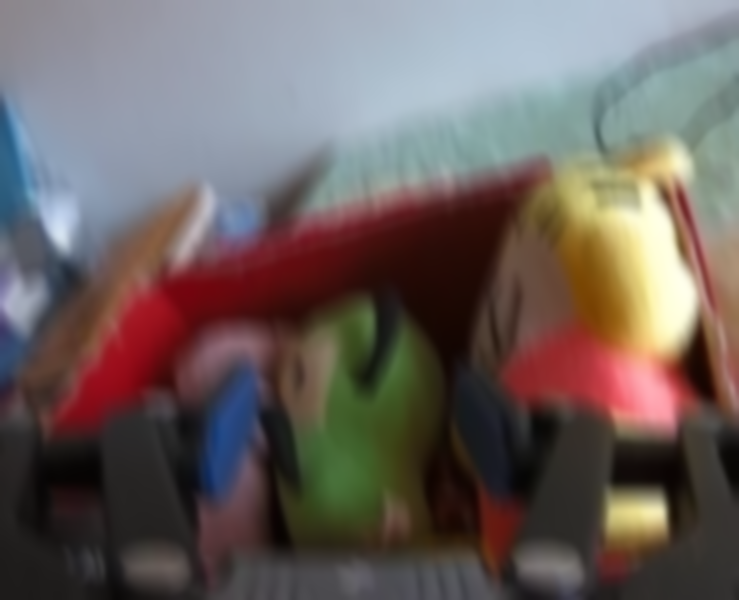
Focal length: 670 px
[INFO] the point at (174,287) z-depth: 38 cm
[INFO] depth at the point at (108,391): 33 cm
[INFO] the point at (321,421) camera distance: 25 cm
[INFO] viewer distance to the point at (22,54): 77 cm
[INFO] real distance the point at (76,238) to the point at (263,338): 66 cm
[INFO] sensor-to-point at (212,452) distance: 10 cm
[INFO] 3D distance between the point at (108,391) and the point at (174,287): 8 cm
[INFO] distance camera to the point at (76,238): 87 cm
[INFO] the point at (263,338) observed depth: 32 cm
